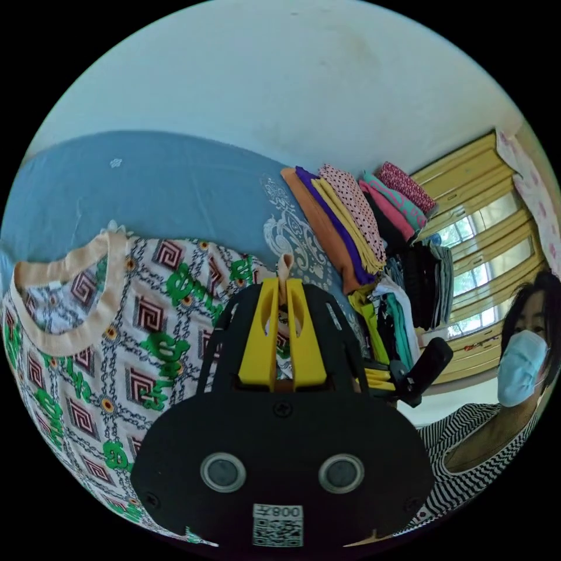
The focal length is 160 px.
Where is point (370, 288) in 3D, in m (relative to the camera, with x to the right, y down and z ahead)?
(0.433, 0.021, 0.739)

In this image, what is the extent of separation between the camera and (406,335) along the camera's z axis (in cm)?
54.2

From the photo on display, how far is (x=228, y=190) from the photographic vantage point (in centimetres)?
40.7

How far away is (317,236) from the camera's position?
2.071 ft

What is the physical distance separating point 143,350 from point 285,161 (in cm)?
87.4

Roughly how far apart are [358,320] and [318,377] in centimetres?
66.6

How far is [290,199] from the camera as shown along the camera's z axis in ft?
2.011

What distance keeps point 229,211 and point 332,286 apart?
425 millimetres

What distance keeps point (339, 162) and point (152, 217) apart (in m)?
0.978

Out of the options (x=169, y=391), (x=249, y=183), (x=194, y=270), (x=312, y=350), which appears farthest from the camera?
(x=249, y=183)

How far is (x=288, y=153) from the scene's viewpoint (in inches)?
24.25

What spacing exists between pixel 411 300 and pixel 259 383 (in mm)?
1211

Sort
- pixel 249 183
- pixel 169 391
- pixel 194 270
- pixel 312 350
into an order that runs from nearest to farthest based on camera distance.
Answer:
pixel 312 350, pixel 169 391, pixel 194 270, pixel 249 183

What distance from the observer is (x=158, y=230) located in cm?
25.2

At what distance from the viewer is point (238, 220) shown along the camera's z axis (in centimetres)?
39.9

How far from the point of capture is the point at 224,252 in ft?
1.125

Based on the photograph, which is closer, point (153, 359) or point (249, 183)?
point (153, 359)

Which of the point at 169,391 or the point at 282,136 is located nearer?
the point at 169,391

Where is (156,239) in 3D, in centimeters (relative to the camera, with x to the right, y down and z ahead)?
(-22.9, -8.1, 24.1)

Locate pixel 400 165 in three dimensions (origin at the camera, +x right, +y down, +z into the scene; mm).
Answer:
(921, -936, 877)

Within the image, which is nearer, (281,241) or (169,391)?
(169,391)

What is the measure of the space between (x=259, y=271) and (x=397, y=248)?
1022 mm

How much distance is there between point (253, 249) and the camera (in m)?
0.406
